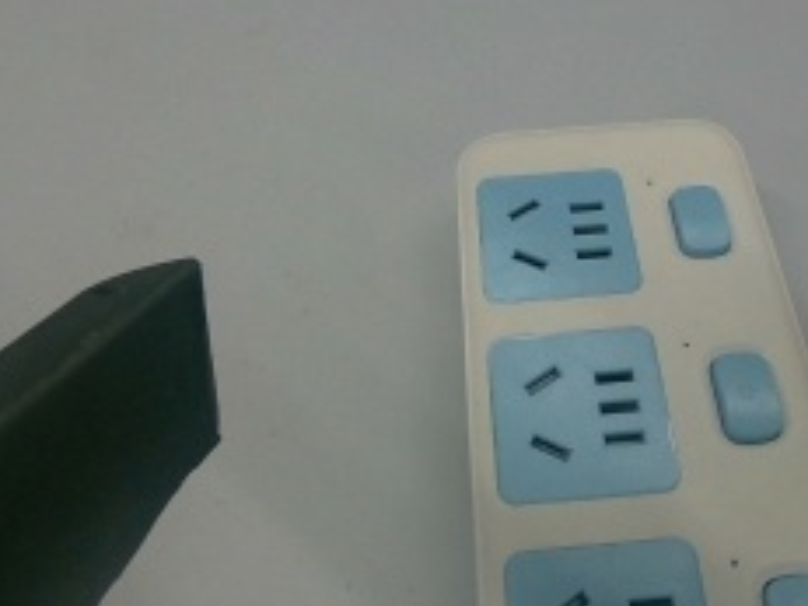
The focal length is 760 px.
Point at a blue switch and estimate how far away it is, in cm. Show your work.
Position in the image: (746, 397)
Edges: (740, 355), (757, 444)
Span in pixels = sqrt((757 - 740)**2 + (444 - 355)**2) = 91 px
True span ~ 1.8 cm
Depth = focal length * true span / span in pixels = 760 * 1.8 / 91 = 15.0 cm
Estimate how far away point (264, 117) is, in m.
0.236
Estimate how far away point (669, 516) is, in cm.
13.8
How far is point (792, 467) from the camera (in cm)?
14.2
